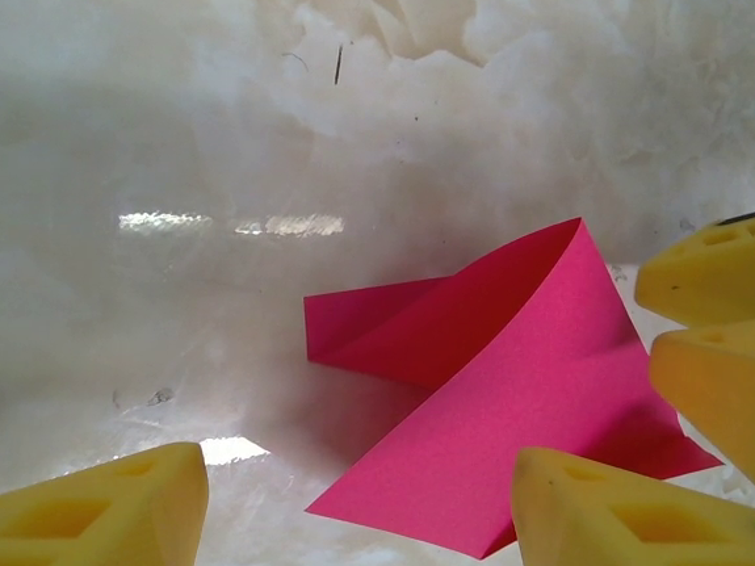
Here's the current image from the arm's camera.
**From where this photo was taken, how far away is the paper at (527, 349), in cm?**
15.2

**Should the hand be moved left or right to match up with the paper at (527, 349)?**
right

